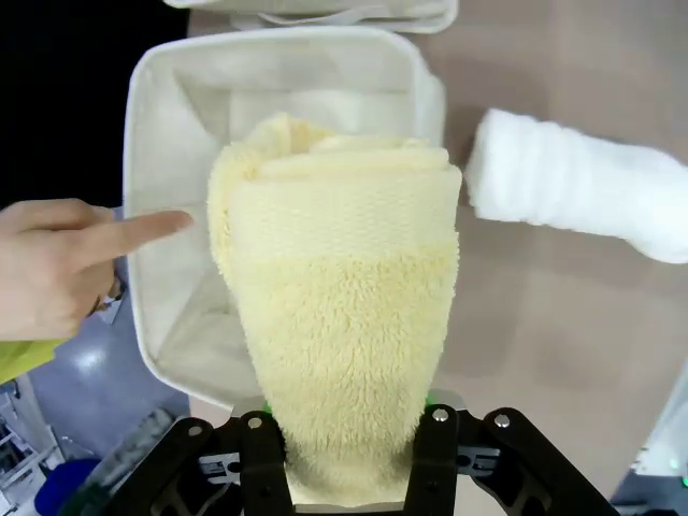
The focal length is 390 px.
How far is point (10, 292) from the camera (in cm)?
16.3
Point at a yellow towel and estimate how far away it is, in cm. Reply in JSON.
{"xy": [335, 239], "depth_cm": 8.3}
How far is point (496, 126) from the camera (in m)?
0.245
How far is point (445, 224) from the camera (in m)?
0.089
